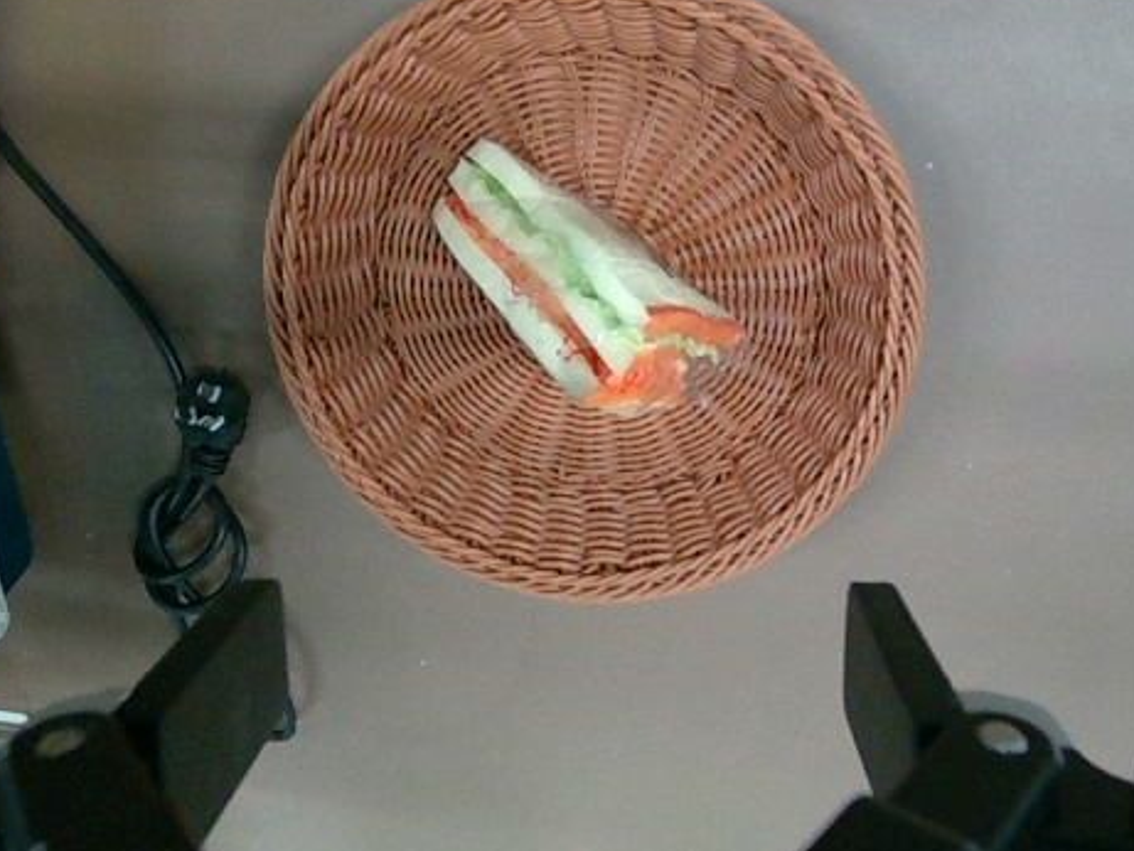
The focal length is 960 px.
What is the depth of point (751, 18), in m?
0.39
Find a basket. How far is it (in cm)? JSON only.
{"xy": [650, 87], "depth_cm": 43.8}
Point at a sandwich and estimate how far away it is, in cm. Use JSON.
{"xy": [613, 325], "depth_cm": 35.0}
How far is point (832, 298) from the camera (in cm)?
45.1
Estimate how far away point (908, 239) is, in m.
0.40
